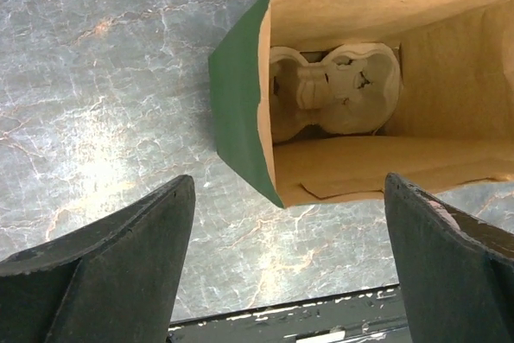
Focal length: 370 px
the cardboard cup carrier seen at 336,92 sideways correction	5.5 cm right.
the cardboard cup carrier seen at 336,92 offset from the jaw tips along pointing direction	23.9 cm.
